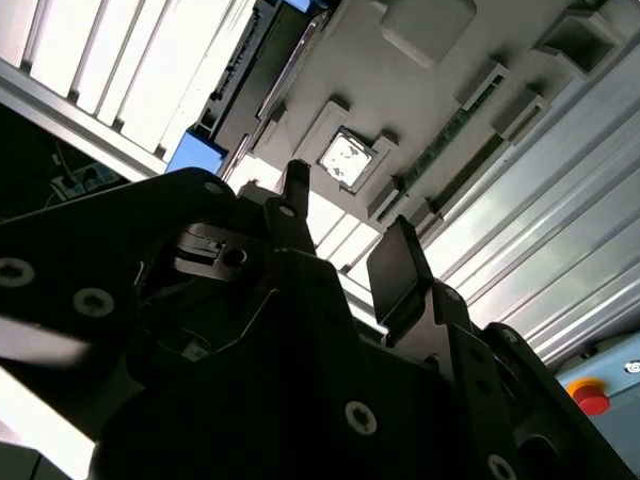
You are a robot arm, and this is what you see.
[request] depth check: the spot at column 24, row 169 vs the spot at column 629, row 302, which is farther
[reply] spot at column 24, row 169
[request] Okay, how far behind the spot at column 60, row 25 does the spot at column 25, row 134 sit? Report lengths in centimetres.
[reply] 88.2
[request] Looking at this photo, what's the depth of the spot at column 246, row 261? Report lengths in centimetres.
[reply] 10.8
[request] How far is the spot at column 159, row 158 from where the picture was taken? Report lengths in centimetres.
[reply] 36.3
[request] What is the true 3D distance from the spot at column 159, row 158 to the spot at column 60, row 25? Report lengths in centimetres.
[reply] 11.9
